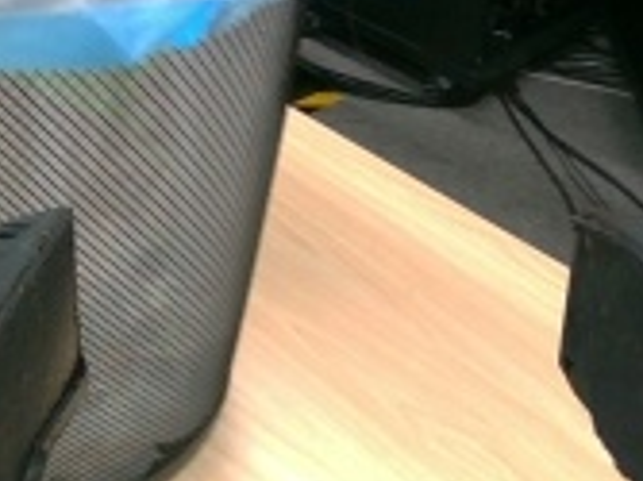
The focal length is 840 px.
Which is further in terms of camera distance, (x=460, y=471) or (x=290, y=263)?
(x=290, y=263)

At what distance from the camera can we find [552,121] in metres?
2.016

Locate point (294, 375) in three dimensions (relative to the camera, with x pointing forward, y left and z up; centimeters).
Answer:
(44.1, 1.5, -7.0)

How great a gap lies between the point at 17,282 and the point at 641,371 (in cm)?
6.4

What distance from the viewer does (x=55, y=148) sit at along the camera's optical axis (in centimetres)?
24.2

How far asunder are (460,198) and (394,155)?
0.582 ft

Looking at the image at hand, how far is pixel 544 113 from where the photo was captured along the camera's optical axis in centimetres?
203.3

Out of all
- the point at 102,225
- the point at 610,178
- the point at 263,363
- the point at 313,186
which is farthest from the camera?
the point at 610,178

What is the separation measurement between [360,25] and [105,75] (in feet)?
6.058

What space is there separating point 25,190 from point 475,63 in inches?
70.47

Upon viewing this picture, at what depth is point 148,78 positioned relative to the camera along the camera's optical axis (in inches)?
9.51

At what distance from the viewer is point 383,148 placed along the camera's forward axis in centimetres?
180.4

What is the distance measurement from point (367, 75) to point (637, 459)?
197.4cm

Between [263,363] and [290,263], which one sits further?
[290,263]

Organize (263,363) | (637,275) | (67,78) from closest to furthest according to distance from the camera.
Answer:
1. (637,275)
2. (67,78)
3. (263,363)

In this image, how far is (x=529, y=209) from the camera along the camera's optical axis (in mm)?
1710

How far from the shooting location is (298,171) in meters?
0.585

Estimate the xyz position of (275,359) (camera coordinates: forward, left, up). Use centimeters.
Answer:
(44.6, 2.5, -6.3)

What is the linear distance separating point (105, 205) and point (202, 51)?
0.059 metres

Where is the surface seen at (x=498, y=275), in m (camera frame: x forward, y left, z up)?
(0.528, -0.108, -0.021)

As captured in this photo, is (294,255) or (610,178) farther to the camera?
(610,178)

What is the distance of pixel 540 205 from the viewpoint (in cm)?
173.2

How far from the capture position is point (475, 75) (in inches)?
76.65
